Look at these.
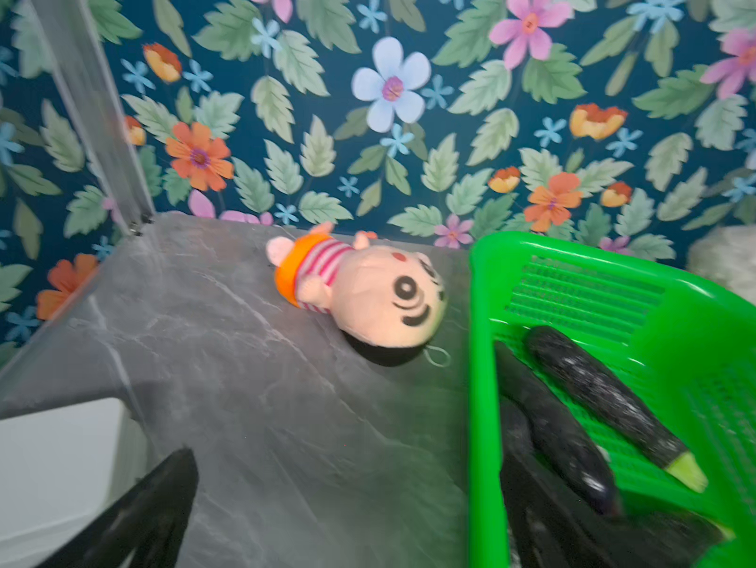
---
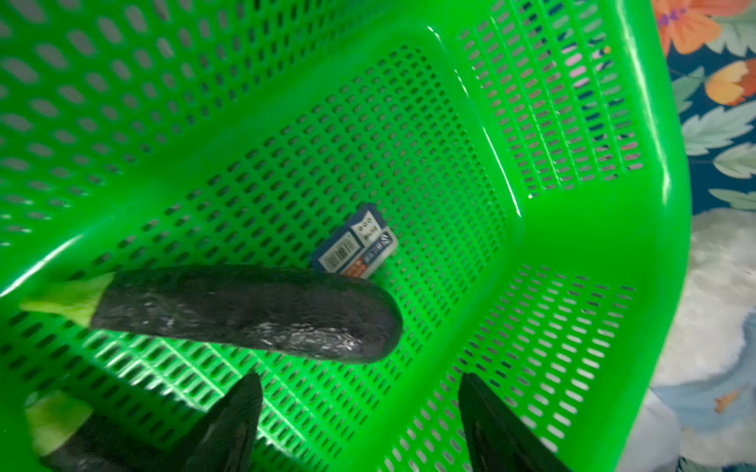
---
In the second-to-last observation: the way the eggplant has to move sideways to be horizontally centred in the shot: left.
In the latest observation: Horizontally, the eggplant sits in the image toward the left.
